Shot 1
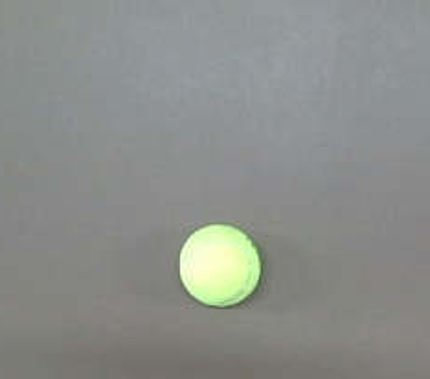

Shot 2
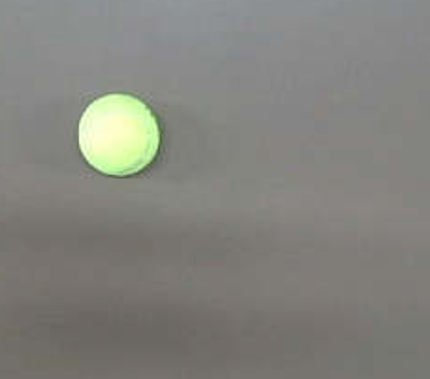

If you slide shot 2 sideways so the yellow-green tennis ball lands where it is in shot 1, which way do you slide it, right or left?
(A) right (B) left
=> A
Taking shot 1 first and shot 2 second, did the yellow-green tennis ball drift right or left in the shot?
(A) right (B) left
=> B
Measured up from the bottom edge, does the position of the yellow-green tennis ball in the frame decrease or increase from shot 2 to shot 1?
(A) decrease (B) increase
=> A
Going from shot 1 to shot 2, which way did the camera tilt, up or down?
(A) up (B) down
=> B
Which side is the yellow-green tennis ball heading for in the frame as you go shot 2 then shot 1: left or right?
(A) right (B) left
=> A
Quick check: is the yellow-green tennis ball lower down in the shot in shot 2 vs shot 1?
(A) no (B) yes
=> A
